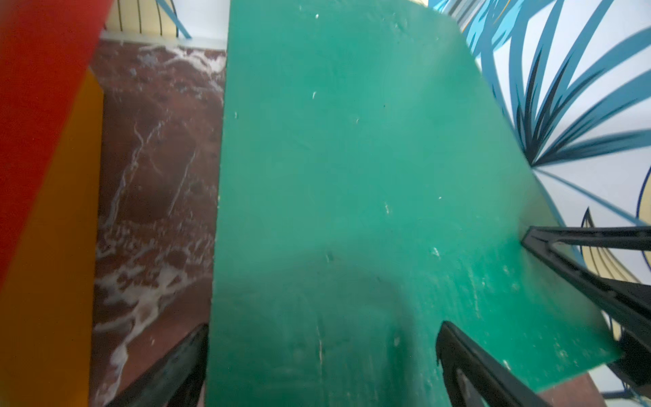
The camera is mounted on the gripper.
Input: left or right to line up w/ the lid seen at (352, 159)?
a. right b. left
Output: a. right
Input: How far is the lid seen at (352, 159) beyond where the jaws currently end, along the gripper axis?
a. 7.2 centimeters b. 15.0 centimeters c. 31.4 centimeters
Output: a. 7.2 centimeters
